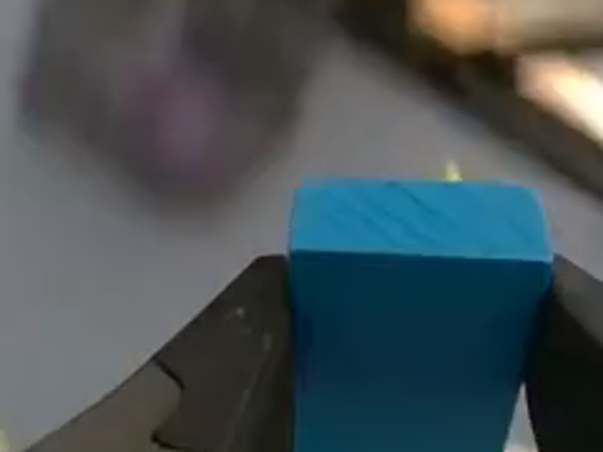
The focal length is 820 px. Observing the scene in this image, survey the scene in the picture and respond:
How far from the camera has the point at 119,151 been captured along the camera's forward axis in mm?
406

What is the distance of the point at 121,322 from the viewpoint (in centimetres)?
35.4

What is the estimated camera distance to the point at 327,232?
0.300ft

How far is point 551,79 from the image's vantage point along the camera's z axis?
26.08 inches

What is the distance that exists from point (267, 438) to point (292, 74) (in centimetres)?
45.1

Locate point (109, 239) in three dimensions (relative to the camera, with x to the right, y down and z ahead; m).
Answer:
(-0.087, 0.006, 0.375)

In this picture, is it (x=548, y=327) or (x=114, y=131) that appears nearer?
(x=548, y=327)

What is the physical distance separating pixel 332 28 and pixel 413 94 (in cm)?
7.3

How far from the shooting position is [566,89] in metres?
0.666

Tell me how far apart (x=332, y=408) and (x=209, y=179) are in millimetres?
332

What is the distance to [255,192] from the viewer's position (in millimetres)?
440

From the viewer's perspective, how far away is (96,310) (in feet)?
1.151

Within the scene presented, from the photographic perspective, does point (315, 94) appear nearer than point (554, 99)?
Yes

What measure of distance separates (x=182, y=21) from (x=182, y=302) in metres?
0.196

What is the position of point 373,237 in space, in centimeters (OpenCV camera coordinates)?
(0.8, 0.1, 9.1)

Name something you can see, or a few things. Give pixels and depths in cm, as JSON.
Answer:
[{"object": "blue block", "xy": [403, 337], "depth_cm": 9.6}]

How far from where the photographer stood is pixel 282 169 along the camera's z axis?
0.461 m

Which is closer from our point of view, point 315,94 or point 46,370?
point 46,370
